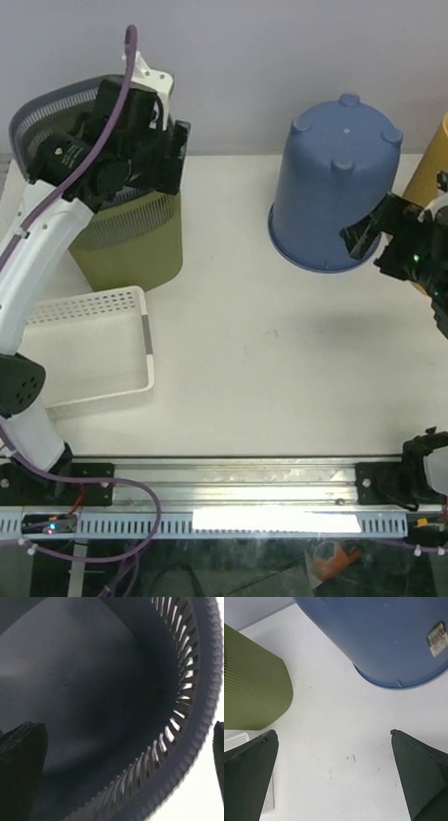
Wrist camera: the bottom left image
Given 40 inches, is the spot at pixel <127, 655> nearer the camera than that? Answer: Yes
Depth to the spot at pixel <31, 695>, please. Answer: About 17 inches.
How far are the spot at pixel <208, 751> and the spot at pixel <127, 655> from each other? Answer: Estimated: 6 inches.
What is the depth value of the spot at pixel <27, 703>? Answer: Maybe 17 inches.
Based on this photo, what's the distance between the spot at pixel <27, 703> and the spot at pixel <43, 647>? Answer: ~3 inches
